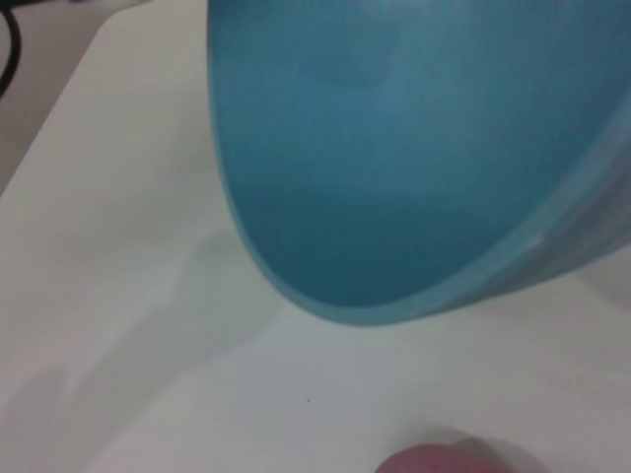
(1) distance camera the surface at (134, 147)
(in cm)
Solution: 51.9 cm
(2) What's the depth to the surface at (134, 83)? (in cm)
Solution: 58.3 cm
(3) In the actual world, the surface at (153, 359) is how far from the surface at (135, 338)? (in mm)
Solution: 29 mm
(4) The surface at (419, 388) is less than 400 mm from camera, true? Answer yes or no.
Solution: yes
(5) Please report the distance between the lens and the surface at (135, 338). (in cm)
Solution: 38.6 cm
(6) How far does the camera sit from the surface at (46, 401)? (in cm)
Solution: 41.6 cm
